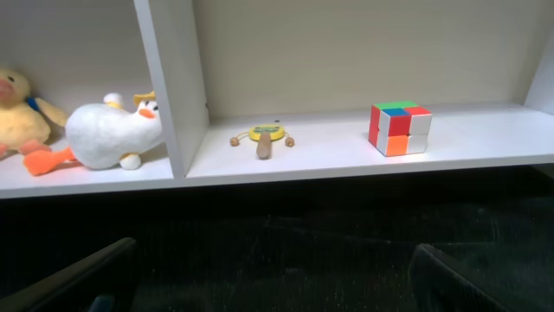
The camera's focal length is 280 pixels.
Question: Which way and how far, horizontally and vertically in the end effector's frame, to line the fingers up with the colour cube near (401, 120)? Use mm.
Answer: The sideways and vertical offset from the gripper's axis to the colour cube near (401, 120) is 135 millimetres right and 37 millimetres down.

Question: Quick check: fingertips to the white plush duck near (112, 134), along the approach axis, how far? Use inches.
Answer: The white plush duck near (112, 134) is 8.1 inches ahead.

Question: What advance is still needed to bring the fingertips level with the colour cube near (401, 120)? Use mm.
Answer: The colour cube near (401, 120): 226 millimetres.

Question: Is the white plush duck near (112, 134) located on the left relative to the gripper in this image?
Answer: yes

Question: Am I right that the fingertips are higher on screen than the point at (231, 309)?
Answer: Yes.

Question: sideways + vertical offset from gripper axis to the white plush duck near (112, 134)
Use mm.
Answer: In the gripper's frame, pointing the fingers straight at the white plush duck near (112, 134) calls for a shift of 181 millimetres left and 49 millimetres down.

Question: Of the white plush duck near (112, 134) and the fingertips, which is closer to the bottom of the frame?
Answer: The fingertips are nearer the bottom of the frame than the white plush duck near (112, 134).

